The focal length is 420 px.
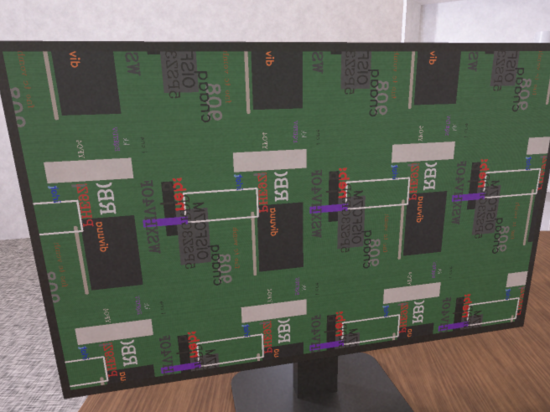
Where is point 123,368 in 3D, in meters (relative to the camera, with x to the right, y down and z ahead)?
(-0.172, 0.184, 0.476)

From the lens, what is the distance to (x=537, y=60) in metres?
0.485

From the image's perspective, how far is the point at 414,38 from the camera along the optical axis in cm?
240.4

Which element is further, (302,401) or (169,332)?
(302,401)

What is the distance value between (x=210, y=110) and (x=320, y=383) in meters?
0.376

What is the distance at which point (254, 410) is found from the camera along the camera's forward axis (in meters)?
0.531

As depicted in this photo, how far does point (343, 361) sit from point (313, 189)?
30.2 cm

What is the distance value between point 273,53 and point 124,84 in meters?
0.146

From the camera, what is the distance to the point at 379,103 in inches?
18.07

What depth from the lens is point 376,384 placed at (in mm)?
572

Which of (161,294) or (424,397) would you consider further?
(424,397)

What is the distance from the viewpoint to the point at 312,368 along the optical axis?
1.777ft

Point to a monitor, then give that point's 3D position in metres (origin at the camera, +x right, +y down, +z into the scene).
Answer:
(279, 215), at (0.005, 0.011, 0.468)

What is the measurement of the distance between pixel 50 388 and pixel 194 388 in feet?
4.707

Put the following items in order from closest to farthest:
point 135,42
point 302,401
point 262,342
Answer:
1. point 135,42
2. point 262,342
3. point 302,401

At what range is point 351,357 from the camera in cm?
63.1

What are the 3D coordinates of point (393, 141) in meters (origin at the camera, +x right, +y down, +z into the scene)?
(0.133, -0.073, 0.474)

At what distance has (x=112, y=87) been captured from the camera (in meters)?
0.401
